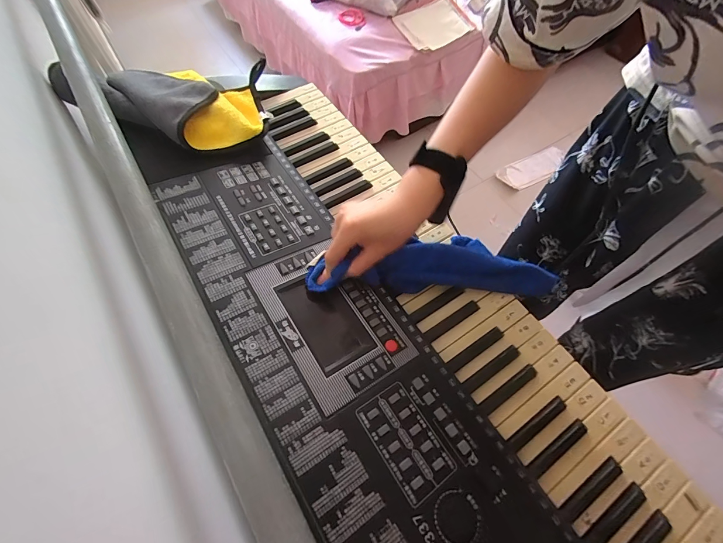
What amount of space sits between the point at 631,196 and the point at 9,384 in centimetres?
192.2

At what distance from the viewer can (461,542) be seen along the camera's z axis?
0.26 meters

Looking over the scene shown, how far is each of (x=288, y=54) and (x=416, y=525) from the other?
5.858 ft

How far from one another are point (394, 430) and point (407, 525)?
6.8 cm

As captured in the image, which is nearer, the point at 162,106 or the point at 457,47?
the point at 162,106

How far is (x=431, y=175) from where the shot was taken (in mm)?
339

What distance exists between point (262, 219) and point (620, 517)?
0.47m

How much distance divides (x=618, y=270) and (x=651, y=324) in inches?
3.87

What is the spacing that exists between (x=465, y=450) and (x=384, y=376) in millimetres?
96

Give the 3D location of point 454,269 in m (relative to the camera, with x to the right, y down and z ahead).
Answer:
(0.109, -0.002, 0.389)

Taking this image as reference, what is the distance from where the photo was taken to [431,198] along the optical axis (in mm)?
340

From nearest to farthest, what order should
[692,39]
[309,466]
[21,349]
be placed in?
1. [692,39]
2. [309,466]
3. [21,349]

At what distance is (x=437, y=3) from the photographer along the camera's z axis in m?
1.35

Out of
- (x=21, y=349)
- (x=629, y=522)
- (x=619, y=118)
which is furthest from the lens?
(x=21, y=349)

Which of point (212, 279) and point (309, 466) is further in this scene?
point (212, 279)

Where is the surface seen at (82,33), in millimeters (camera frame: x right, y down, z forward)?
(-623, -532, 740)

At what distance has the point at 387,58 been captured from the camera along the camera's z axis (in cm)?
122.7

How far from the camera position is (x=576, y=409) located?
0.35m

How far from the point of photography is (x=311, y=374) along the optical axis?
312 mm

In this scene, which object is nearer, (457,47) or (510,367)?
(510,367)

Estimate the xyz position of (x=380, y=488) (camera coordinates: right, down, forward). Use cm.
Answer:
(1.6, 17.8, 27.1)

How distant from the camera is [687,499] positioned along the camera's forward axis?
1.045ft

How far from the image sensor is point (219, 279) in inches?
13.80
